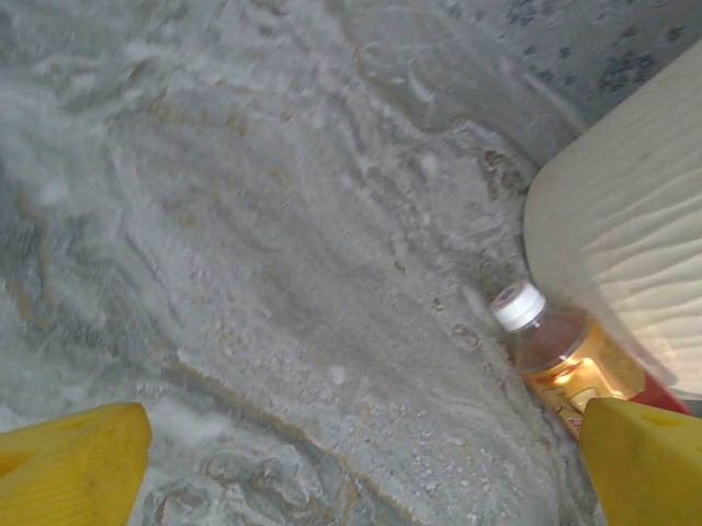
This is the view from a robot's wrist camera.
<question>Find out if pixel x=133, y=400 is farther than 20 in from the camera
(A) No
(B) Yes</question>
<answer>(A)</answer>
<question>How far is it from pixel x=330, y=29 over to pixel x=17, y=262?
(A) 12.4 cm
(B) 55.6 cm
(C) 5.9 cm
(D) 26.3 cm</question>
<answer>(D)</answer>
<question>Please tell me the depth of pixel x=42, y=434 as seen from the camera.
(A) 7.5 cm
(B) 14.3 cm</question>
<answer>(A)</answer>
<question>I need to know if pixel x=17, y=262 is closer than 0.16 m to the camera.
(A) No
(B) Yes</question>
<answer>(A)</answer>
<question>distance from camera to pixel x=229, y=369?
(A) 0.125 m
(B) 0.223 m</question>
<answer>(B)</answer>
